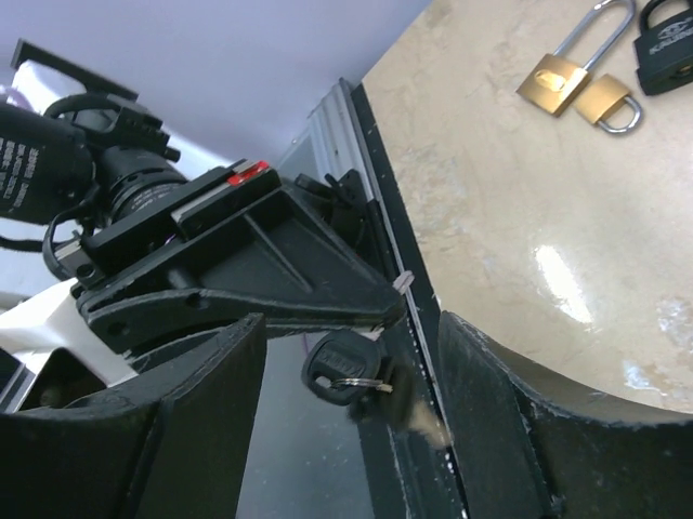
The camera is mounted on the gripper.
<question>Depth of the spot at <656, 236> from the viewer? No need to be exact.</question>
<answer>Estimated at 33 centimeters.</answer>
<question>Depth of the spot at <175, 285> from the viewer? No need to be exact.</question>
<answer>Estimated at 17 centimeters.</answer>
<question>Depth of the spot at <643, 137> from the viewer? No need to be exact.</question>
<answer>Estimated at 35 centimeters.</answer>
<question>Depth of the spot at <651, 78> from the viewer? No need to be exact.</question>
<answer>Estimated at 33 centimeters.</answer>
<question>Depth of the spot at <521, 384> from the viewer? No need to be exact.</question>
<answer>Estimated at 8 centimeters.</answer>
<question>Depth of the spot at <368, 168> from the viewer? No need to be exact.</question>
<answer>Estimated at 61 centimeters.</answer>
